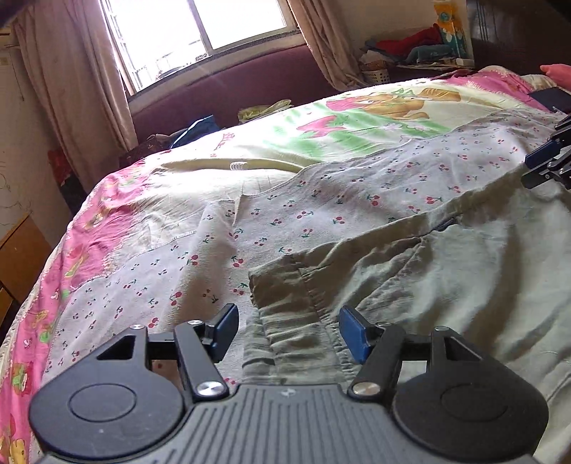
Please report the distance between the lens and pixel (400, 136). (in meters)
Estimated at 0.391 meters.
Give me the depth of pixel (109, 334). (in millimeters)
Depth: 215 millimeters.
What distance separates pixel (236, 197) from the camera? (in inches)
Roughly 13.7 inches.
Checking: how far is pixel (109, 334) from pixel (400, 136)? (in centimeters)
They're about 49.3 centimeters apart.
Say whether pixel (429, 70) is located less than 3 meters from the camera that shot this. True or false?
True
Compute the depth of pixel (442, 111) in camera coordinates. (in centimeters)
Estimated at 43.5 centimeters.
